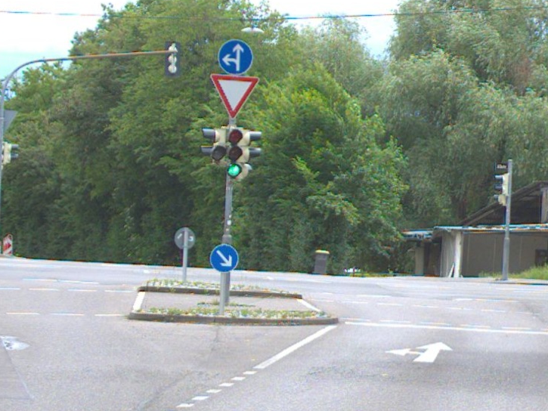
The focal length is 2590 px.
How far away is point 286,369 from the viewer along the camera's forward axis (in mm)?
27726

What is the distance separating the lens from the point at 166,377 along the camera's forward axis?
84.3ft

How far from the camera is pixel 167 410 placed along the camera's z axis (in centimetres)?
2164

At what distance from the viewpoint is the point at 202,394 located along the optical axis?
935 inches

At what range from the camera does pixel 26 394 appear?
75.6 feet

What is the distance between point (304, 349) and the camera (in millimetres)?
31495

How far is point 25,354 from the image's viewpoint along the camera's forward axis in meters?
29.2
